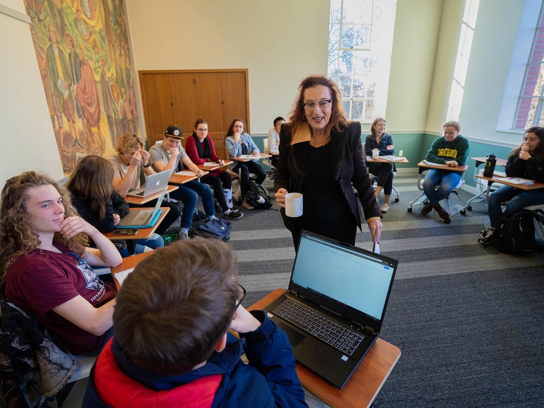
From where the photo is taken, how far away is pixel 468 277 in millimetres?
2697

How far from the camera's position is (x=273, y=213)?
14.6ft

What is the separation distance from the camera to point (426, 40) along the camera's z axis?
5.91 meters

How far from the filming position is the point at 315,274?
1.15 metres

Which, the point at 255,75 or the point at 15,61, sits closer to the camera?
the point at 15,61

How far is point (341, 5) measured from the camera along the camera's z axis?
5.75 metres

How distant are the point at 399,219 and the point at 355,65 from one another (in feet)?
12.4

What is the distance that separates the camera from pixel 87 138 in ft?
11.4

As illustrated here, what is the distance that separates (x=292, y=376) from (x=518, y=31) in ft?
19.3

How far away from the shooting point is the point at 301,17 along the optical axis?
5.58 m

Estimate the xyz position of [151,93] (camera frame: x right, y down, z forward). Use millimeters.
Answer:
(-2508, -2299, 5842)

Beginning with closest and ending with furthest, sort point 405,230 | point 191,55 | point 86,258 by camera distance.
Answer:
point 86,258 < point 405,230 < point 191,55

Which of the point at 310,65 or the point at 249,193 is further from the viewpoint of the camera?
the point at 310,65

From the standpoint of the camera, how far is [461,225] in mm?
3877

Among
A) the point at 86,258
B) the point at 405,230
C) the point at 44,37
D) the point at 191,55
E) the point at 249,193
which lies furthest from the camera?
the point at 191,55

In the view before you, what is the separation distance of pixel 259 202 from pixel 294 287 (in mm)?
3416

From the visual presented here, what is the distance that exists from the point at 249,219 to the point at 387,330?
2.56m

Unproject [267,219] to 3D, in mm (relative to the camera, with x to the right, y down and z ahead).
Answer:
(-77, 228, 4195)

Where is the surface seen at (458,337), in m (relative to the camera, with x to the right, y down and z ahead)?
(1.29, 0.92, 2.00)

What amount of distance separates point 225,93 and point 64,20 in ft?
10.4

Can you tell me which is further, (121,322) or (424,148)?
(424,148)

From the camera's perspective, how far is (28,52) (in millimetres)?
2305

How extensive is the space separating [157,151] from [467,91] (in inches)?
215
